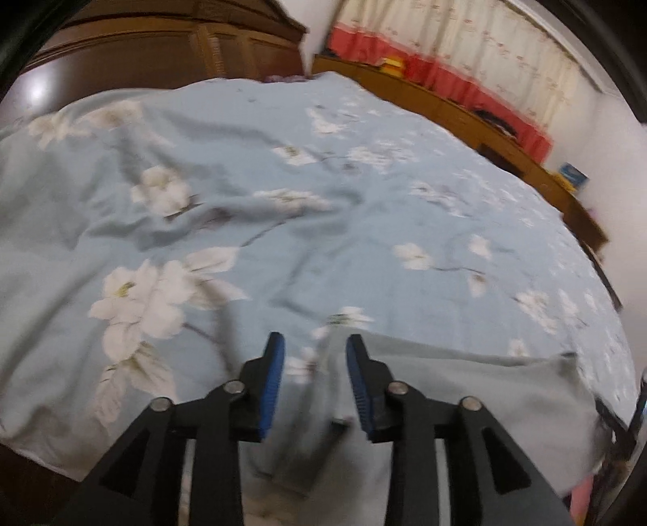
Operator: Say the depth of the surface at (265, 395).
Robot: 7.7 cm
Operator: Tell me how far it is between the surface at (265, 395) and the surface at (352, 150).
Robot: 47.2 cm
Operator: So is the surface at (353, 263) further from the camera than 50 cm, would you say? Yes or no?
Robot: no
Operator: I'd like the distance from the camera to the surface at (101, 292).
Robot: 13.2 cm
